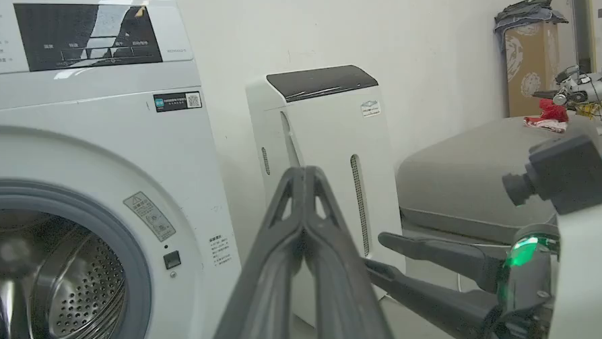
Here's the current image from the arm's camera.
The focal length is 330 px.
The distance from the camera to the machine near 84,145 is 0.411 m.
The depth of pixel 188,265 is 0.507 m.
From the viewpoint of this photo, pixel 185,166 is 0.479 m away.
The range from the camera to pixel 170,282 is 0.495 m.
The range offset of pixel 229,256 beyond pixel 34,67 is 0.158 m.
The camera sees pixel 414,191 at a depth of 1.476 m.
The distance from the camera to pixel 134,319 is 0.468 m.
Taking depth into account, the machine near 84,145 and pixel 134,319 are 0.249 m apart.
